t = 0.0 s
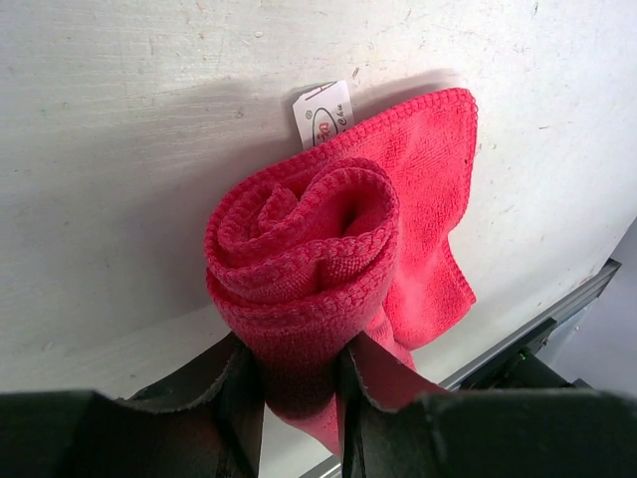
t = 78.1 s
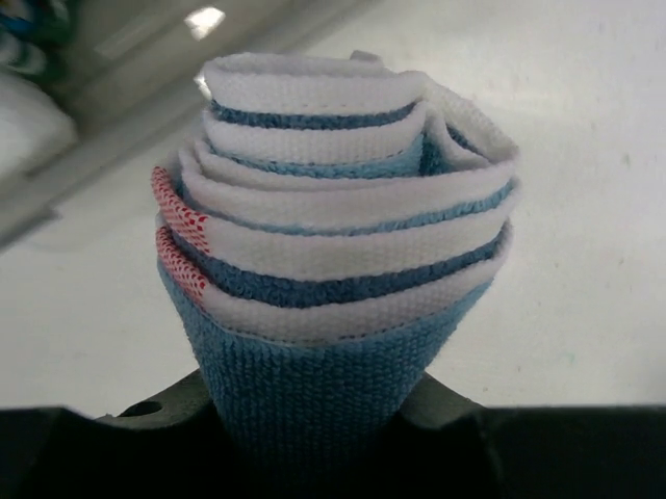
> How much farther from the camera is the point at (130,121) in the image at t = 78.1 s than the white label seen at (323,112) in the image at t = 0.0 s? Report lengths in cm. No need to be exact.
12 cm.
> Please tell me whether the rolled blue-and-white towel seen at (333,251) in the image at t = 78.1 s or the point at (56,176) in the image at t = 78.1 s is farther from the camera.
The point at (56,176) in the image at t = 78.1 s.
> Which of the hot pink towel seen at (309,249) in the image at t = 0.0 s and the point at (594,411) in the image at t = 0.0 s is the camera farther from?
The hot pink towel seen at (309,249) in the image at t = 0.0 s.
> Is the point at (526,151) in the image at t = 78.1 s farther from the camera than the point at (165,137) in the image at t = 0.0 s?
Yes.
